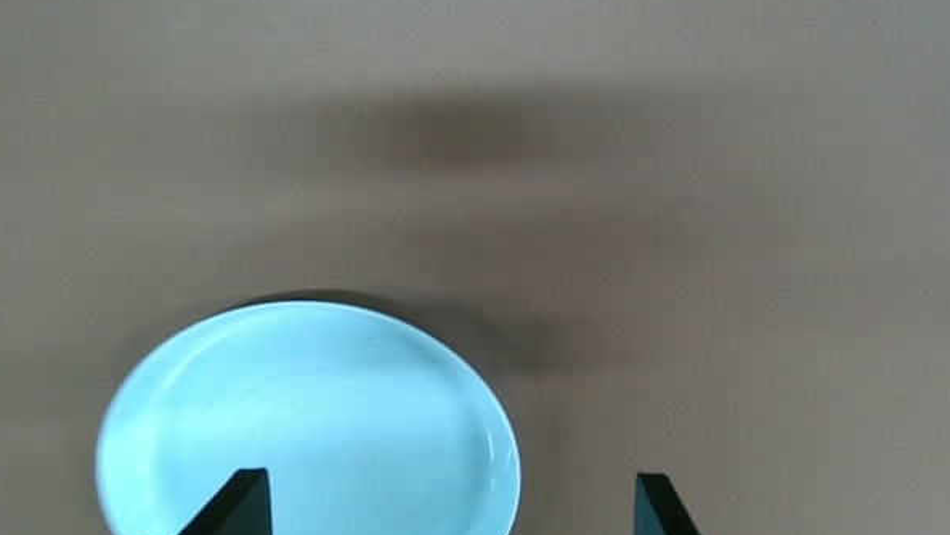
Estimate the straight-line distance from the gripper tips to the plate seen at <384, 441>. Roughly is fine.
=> 14 centimetres
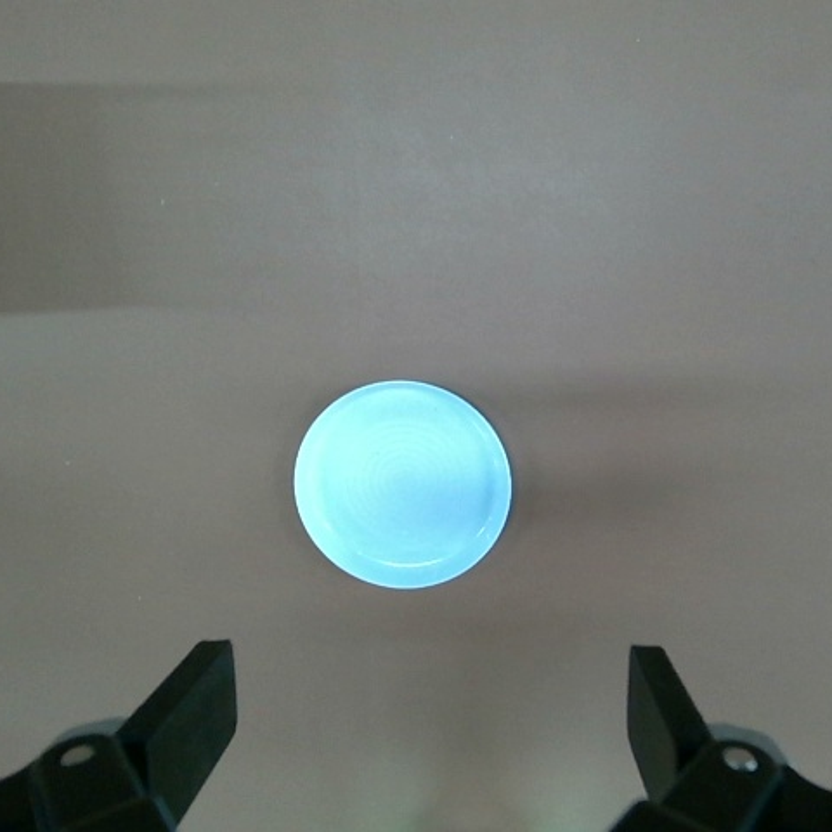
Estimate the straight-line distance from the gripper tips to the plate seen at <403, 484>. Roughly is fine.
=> 43 centimetres
